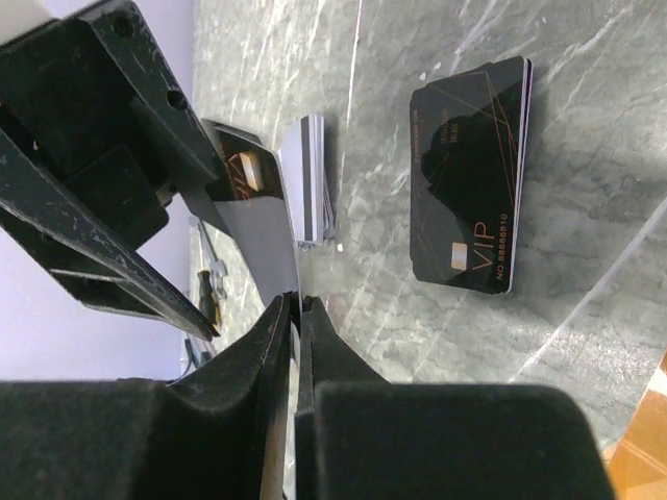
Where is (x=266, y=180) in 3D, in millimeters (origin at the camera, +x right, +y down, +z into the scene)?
(-26, -27, 175)

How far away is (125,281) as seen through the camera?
6.92 inches

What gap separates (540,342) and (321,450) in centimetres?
16.0

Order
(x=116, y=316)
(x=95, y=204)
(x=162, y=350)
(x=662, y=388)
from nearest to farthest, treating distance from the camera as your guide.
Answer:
(x=662, y=388) < (x=95, y=204) < (x=116, y=316) < (x=162, y=350)

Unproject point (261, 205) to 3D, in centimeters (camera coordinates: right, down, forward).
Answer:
(-2.8, -1.7, 17.4)

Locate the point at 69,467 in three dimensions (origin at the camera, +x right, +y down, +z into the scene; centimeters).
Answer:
(-1.7, 1.4, 2.9)

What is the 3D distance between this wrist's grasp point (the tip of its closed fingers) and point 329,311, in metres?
0.172

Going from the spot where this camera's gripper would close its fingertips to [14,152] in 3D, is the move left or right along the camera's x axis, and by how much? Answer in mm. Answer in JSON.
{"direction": "left", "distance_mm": 100}

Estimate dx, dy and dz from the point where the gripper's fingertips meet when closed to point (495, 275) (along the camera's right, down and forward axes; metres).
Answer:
(0.073, -0.008, 0.026)

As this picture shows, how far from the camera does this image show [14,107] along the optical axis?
0.158 meters

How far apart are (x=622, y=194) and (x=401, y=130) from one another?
11.8cm

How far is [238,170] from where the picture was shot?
17.9 centimetres

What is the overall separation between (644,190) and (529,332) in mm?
64

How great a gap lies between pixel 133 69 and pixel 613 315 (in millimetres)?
192

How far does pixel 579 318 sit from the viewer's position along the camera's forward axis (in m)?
0.155

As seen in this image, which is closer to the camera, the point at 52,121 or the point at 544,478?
the point at 544,478

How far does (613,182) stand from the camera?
14.4 centimetres

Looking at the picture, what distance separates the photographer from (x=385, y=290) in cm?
25.7

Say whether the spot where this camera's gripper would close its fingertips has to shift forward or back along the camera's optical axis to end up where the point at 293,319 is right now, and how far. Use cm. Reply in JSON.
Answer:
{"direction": "back", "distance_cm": 1.8}

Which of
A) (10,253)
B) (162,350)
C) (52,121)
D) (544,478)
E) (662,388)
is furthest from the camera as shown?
(162,350)

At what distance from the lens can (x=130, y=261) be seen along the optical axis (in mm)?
163

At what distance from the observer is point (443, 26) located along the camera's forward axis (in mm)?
206

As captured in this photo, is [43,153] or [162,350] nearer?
[43,153]

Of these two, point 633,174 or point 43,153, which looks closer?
point 633,174

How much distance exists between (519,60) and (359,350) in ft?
0.614

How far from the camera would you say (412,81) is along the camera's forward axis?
0.747 ft

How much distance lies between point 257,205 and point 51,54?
0.096 meters
